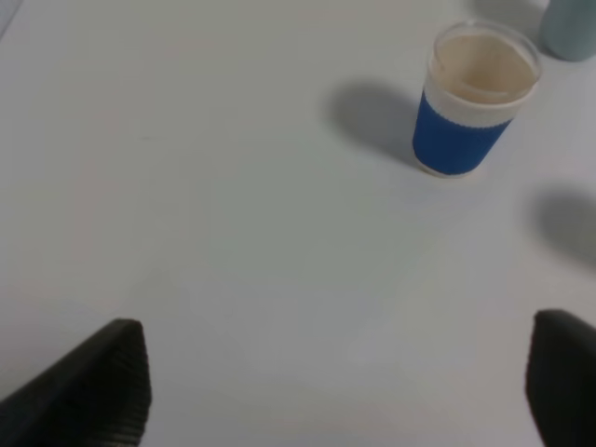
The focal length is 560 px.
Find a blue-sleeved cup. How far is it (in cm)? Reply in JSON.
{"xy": [485, 70], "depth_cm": 38.1}
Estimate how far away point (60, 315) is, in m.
0.34
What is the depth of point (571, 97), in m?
0.49
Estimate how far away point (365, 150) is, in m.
0.44
